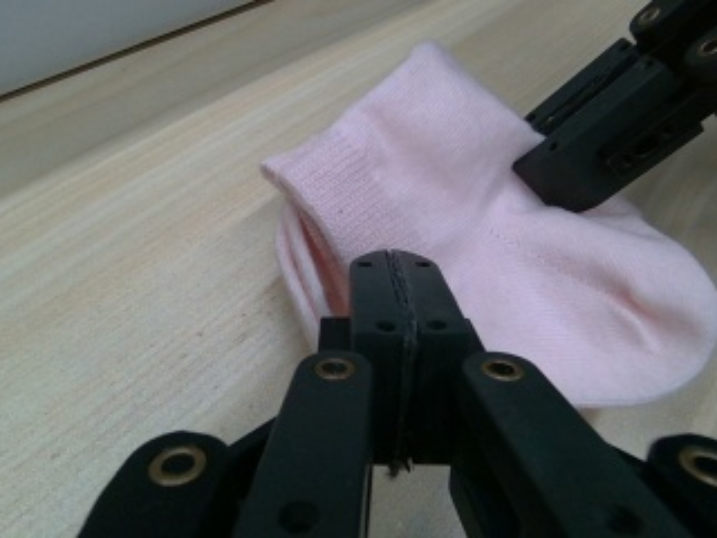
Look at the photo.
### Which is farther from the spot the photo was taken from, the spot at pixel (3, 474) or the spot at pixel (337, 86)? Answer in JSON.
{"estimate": "spot at pixel (337, 86)"}

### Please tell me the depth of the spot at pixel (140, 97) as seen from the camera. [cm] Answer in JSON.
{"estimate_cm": 16.7}

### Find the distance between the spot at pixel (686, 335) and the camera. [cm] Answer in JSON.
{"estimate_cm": 9.7}

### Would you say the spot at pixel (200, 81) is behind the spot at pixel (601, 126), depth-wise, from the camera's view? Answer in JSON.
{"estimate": true}

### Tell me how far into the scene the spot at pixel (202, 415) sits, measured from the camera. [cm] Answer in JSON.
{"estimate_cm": 10.7}

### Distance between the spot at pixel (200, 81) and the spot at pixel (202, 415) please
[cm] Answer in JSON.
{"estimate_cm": 12.3}

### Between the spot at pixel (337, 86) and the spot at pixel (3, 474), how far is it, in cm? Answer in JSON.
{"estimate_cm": 15.3}

